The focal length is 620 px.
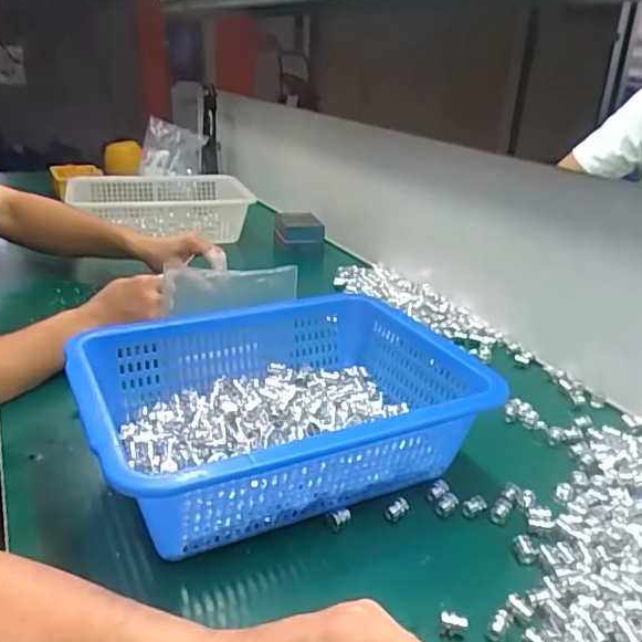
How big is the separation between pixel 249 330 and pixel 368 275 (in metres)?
0.395

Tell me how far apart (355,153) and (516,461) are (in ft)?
2.099

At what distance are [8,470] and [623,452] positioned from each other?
0.518m

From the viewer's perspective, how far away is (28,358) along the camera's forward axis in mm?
589

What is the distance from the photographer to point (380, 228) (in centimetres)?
125.2

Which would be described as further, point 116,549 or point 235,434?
point 235,434

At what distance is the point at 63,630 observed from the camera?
30.0 cm

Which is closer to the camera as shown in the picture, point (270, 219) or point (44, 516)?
point (44, 516)

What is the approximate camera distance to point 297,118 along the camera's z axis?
3.376 ft

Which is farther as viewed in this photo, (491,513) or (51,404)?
(51,404)

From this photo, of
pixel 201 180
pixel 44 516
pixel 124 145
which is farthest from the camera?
pixel 124 145

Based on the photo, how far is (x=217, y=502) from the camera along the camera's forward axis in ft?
1.283

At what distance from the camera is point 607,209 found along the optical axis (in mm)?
883

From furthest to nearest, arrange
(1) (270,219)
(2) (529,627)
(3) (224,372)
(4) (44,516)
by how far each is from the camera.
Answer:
1. (1) (270,219)
2. (3) (224,372)
3. (4) (44,516)
4. (2) (529,627)

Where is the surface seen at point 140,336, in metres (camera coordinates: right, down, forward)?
(-0.155, 0.013, 0.528)

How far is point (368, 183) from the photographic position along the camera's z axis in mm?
1127

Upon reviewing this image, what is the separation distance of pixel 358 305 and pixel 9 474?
339 mm

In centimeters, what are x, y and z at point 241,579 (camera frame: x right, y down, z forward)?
(-5.4, 17.6, 42.0)

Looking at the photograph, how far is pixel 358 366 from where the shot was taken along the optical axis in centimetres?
61.2

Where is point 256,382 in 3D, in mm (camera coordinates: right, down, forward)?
(-58, 56, 556)

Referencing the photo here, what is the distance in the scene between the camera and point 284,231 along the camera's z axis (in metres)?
1.025

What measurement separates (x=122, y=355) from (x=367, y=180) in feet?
2.313

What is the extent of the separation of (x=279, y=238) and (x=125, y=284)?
426 mm
